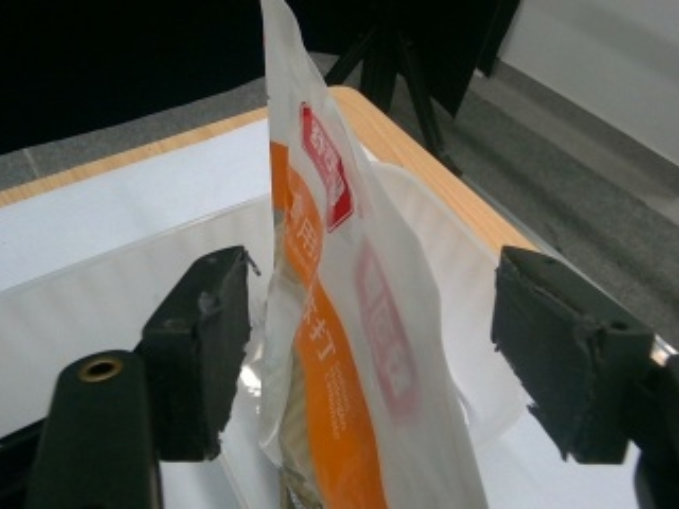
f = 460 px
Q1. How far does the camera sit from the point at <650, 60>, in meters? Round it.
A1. Roughly 1.33 m from the viewpoint.

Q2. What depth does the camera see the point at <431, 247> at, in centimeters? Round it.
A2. It's 25 cm away.

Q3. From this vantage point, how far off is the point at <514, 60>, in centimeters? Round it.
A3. About 169 cm from the camera.

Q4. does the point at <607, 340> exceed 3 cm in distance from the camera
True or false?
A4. True.

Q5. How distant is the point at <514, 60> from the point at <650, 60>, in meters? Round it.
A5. Close to 0.46 m.

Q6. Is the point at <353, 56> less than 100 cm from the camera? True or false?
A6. False.

